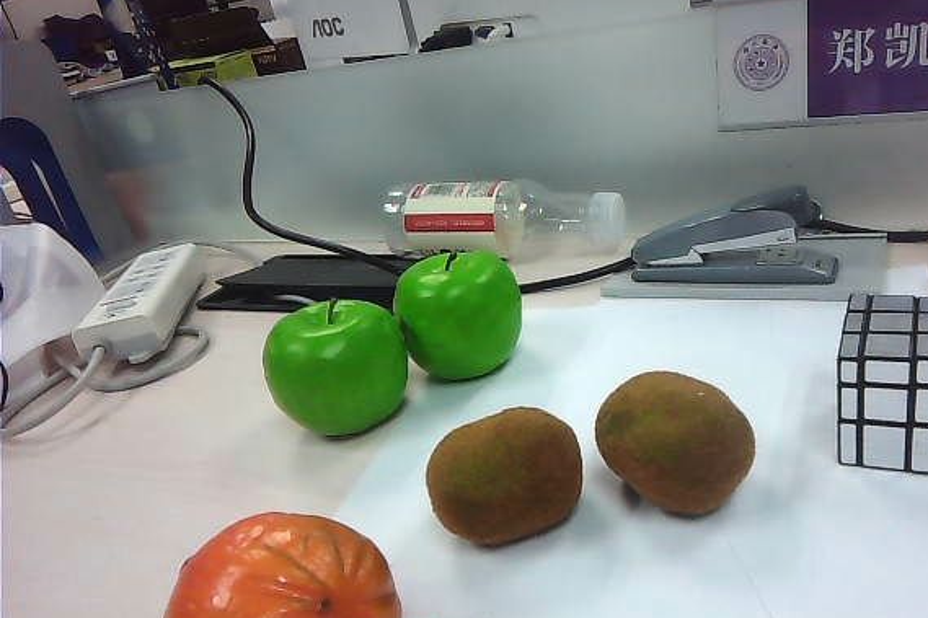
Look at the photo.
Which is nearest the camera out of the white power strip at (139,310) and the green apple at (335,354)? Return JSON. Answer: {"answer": "green apple"}
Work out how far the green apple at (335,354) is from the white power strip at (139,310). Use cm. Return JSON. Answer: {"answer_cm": 25.0}
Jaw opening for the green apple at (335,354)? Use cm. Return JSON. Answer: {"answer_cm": 7.8}
